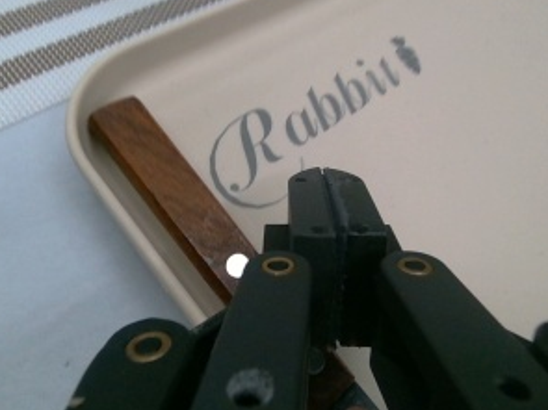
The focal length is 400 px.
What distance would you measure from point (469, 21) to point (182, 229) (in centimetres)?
15.7

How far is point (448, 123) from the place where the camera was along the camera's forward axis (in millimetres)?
144

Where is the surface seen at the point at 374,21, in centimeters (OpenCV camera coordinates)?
(4.2, -7.6, 16.4)

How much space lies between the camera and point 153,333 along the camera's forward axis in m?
0.06

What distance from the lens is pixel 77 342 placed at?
3.86 inches

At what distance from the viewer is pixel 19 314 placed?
0.326 ft

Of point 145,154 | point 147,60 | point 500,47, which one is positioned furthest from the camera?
point 500,47

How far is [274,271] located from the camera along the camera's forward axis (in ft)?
0.24

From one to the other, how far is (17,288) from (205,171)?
0.189ft

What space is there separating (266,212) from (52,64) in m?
0.09

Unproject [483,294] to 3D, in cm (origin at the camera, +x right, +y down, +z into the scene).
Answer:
(6.1, 2.6, 11.6)

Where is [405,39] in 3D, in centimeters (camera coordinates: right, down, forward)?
(5.4, -6.7, 16.2)

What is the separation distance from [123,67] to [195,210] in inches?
2.25

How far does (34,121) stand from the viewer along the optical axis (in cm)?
12.5

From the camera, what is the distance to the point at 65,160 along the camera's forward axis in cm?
12.0

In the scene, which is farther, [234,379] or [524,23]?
[524,23]

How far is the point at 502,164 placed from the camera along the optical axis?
0.14m

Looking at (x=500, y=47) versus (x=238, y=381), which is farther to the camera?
(x=500, y=47)

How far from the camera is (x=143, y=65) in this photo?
0.428 ft

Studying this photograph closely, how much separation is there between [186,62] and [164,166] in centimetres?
5.0

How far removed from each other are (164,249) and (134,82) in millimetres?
59

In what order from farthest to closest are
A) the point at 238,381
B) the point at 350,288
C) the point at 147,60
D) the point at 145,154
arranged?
the point at 147,60 > the point at 145,154 > the point at 350,288 > the point at 238,381

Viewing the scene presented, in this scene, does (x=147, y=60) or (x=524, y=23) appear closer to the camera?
(x=147, y=60)
